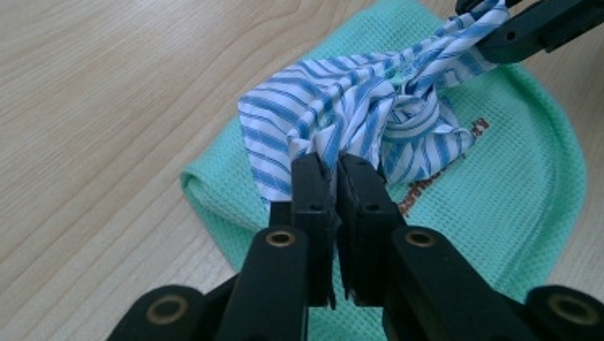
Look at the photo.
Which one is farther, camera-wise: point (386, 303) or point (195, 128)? point (195, 128)
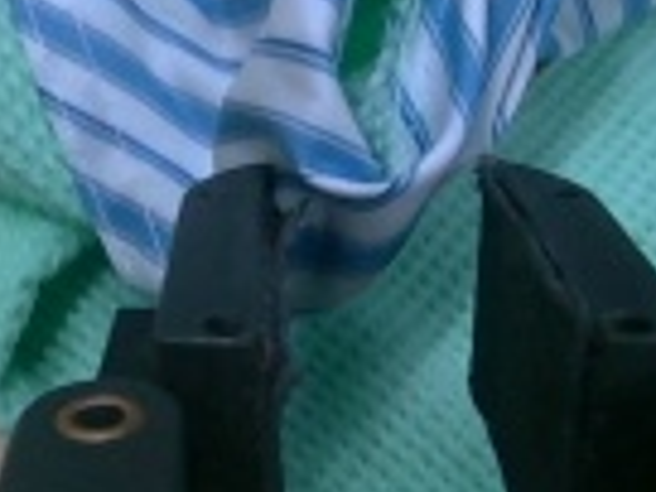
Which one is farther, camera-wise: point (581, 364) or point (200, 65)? point (200, 65)
